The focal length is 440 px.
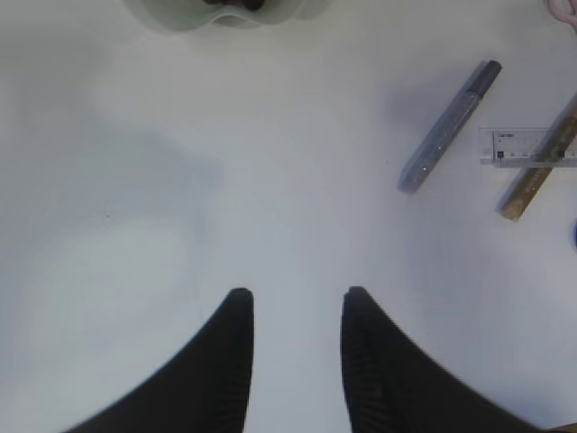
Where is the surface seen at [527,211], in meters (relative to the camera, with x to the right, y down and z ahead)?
(0.194, 0.008, 0.364)

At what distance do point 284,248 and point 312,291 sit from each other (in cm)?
4.0

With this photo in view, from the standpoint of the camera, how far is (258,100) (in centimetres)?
35.8

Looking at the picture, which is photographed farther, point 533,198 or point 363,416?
point 533,198

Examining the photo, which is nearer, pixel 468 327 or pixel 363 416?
pixel 363 416

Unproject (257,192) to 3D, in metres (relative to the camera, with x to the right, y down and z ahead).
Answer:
(-0.025, -0.007, 0.351)

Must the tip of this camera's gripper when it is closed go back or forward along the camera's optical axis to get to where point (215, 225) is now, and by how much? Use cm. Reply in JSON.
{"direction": "forward", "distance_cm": 22.6}

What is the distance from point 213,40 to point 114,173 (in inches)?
5.21

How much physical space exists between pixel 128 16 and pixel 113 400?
29.6 cm

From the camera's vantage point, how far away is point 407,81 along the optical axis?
1.205ft

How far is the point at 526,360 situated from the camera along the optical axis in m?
0.354

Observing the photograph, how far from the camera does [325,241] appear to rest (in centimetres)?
35.1

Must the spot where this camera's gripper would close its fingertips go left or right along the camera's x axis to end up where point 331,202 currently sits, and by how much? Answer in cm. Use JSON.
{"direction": "right", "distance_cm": 3.1}

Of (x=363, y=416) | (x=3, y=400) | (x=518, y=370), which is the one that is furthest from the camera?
(x=518, y=370)

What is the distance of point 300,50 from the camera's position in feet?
1.193

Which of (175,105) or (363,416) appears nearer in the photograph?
(363,416)

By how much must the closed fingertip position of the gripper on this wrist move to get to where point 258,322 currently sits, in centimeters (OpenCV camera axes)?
(-2.6, 6.1, 22.2)

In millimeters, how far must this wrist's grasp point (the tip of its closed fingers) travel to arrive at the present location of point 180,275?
239

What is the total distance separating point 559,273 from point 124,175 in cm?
35.5

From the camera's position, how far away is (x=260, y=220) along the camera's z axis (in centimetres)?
34.9

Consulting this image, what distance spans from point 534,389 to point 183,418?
375 millimetres

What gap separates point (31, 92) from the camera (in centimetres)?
34.7

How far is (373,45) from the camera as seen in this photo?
36.8 centimetres

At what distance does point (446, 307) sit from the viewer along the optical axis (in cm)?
35.3

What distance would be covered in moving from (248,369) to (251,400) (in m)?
0.251

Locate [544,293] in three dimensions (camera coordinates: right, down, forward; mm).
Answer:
(205, 74, 360)

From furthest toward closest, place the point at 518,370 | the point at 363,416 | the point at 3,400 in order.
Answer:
1. the point at 518,370
2. the point at 3,400
3. the point at 363,416
